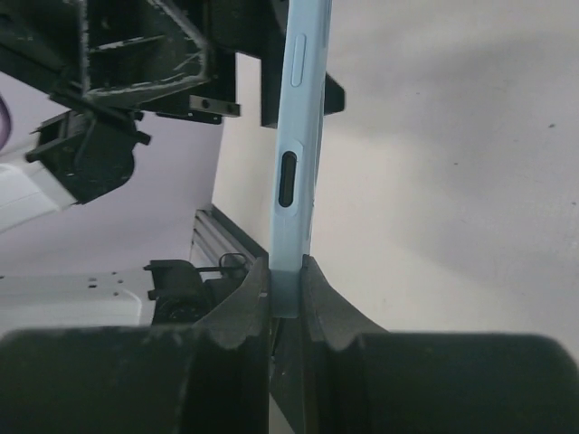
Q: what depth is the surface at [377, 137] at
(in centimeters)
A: around 32.7 centimeters
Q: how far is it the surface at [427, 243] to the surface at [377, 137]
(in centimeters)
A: around 11.1 centimeters
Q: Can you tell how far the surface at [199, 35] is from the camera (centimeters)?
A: around 14.7 centimeters
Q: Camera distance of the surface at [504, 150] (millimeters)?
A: around 230 millimeters
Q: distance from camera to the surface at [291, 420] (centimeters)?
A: around 41.7 centimeters
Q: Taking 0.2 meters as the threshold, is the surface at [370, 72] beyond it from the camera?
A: yes
